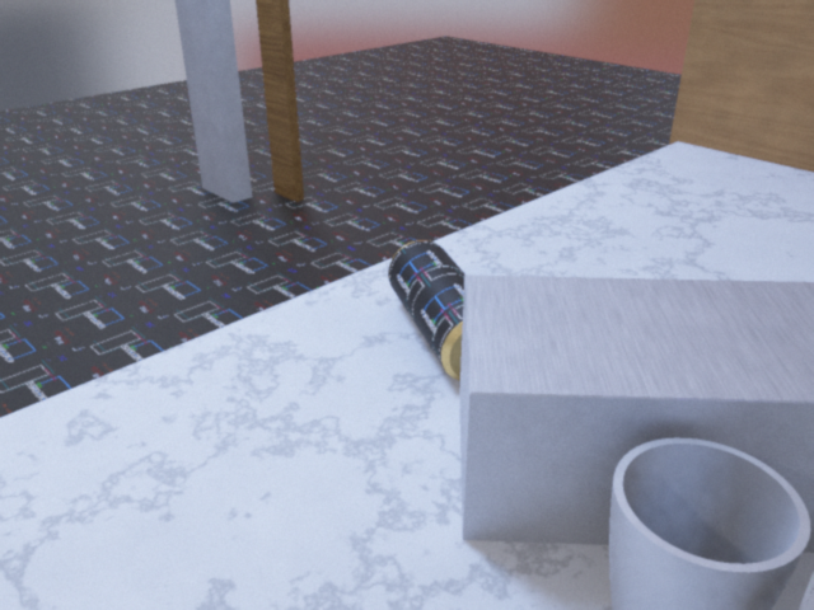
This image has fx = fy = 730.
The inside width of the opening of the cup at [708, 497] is 68 millimeters.
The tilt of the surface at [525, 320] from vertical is 90 deg.
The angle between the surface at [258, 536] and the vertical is 90 deg.
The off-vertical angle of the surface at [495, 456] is 0 deg.
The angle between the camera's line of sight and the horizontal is 29 deg.
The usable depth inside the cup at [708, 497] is 77 millimeters.
